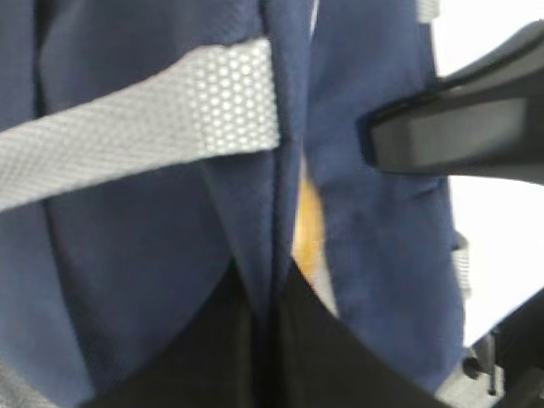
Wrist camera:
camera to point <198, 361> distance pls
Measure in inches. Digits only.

2.8

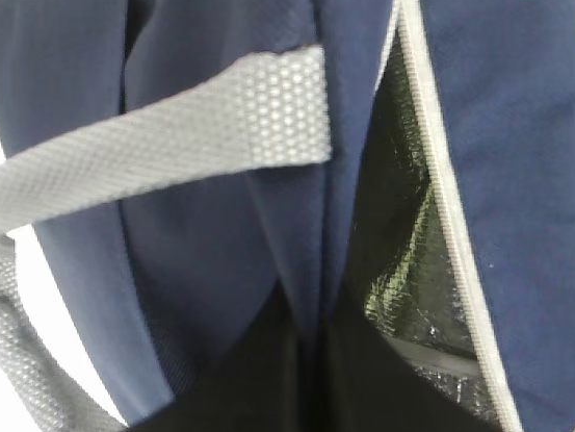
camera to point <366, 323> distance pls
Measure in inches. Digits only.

3.7

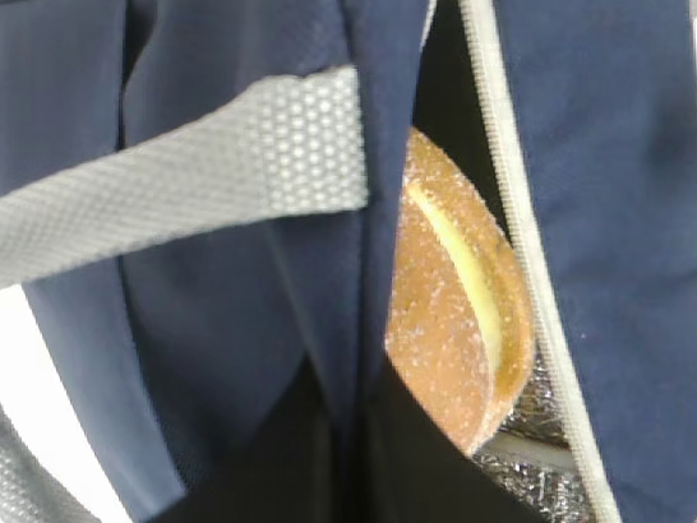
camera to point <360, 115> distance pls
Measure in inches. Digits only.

3.6

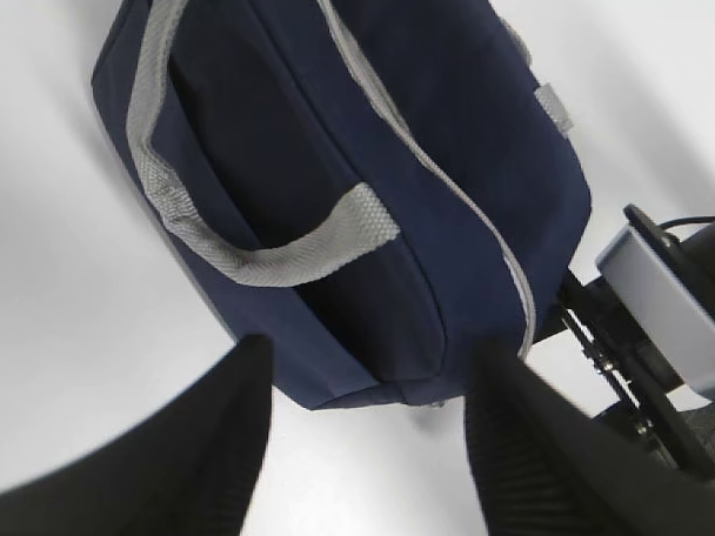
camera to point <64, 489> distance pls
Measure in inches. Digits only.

2.5

